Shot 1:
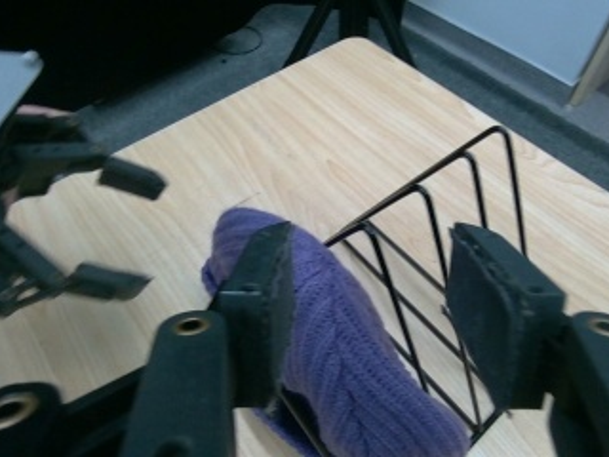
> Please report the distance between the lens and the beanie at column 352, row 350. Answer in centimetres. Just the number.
14.9
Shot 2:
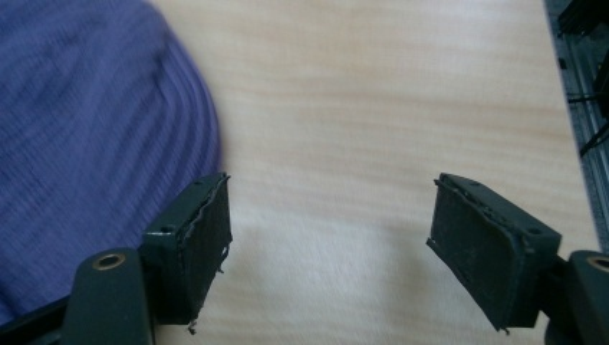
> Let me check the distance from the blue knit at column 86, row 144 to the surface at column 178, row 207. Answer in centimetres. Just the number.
9.3
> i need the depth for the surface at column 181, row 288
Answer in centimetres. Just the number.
6.7
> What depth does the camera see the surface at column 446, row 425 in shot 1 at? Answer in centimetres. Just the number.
16.0
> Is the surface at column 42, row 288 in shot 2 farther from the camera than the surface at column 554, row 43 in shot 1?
no
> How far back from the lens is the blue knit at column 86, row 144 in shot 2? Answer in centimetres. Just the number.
13.8
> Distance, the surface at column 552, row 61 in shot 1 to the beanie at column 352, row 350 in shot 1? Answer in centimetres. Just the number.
146.1
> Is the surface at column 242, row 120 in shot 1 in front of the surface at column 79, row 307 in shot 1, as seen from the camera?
no
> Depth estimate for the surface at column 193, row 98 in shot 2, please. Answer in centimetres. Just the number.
14.7
